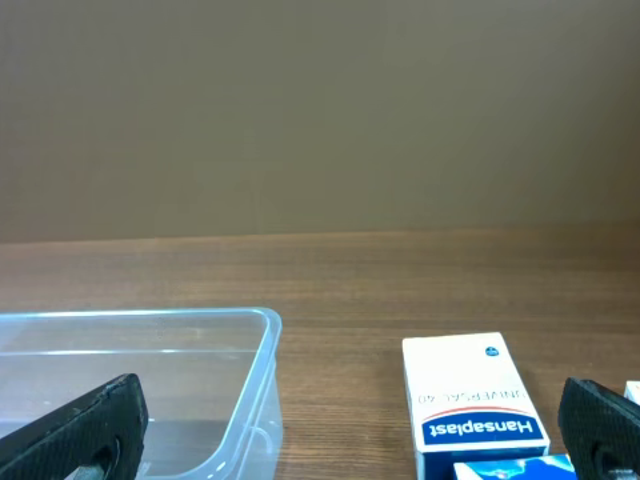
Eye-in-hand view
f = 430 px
For the box near 472,414, give the up-or-down offset from the gripper's boresight in the wrist image. In inches, please. down 5.8
Determine the left-right offset of the container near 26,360 from the fingertips. In inches, please. left 10.0
What lateral correction lines the TCP up with the box near 472,414, in inches? right 2.7
what's the forward distance to the container from the fingertips along the tool axis
In inches, please. 7.0
